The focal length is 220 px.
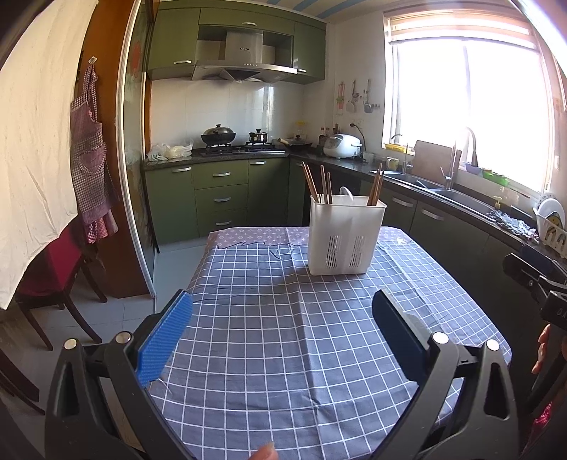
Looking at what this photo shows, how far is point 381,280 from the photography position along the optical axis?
0.43 metres

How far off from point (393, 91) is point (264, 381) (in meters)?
2.08

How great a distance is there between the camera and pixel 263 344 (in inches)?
11.44

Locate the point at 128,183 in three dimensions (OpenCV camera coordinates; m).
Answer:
(-0.913, -0.290, 1.048)

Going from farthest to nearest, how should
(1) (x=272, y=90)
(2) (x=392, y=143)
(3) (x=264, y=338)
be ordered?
(1) (x=272, y=90) > (2) (x=392, y=143) > (3) (x=264, y=338)

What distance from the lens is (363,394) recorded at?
20.9 centimetres

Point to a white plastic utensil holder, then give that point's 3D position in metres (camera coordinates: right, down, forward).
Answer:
(342, 237), at (0.116, 0.010, 0.406)

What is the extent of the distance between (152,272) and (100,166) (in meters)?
0.89

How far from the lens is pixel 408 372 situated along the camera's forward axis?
0.209ft

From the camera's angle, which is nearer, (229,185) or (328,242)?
(328,242)

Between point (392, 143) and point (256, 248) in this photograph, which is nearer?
point (256, 248)

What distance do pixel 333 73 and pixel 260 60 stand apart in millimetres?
773

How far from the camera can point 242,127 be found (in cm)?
211.5

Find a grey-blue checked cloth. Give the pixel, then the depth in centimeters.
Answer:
(284,354), 27.6 centimeters

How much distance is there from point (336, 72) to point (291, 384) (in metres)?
2.48

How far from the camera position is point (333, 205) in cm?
37.4

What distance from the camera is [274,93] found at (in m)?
2.10

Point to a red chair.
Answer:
(53,272)

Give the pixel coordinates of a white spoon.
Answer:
(346,192)

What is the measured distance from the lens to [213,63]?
1.34 m

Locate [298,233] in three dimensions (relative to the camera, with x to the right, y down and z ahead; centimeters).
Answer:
(4.9, 0.4, 62.4)
